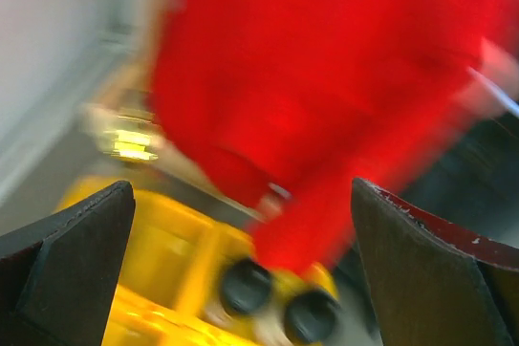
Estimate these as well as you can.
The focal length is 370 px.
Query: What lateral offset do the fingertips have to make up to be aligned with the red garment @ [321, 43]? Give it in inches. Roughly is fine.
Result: right 2
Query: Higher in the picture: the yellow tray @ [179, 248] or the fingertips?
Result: the fingertips
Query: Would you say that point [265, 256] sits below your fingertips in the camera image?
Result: yes
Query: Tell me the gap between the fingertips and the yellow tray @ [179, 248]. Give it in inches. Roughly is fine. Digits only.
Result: 14
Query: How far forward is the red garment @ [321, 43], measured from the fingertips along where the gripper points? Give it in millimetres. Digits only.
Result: 125
